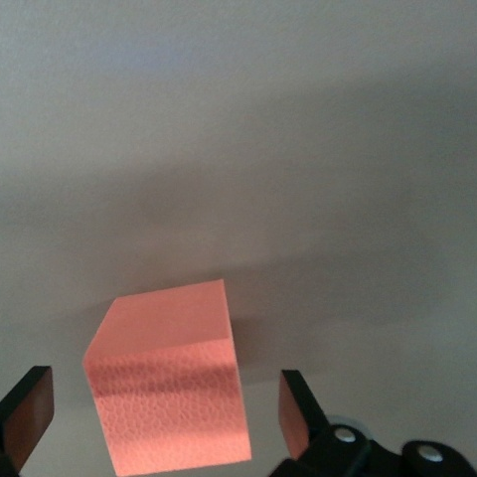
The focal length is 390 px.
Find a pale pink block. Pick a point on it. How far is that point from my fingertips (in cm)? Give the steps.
Where the fingertips would meet: at (166, 388), depth ≈ 16.4 cm
Pale pink block: at (160, 360), depth ≈ 14.4 cm
Ahead = object depth − fingertip depth = 14.4 − 16.4 = -2.0 cm
Right of the fingertips ≈ -0.1 cm
Down from the fingertips ≈ -1.8 cm
Total distance = √(ahead² + right² + down²) = √((-2.0)² + (-0.1)² + (-1.8)²) = 2.7 cm
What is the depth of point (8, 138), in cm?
16.9
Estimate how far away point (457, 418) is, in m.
0.25
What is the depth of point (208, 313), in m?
0.17
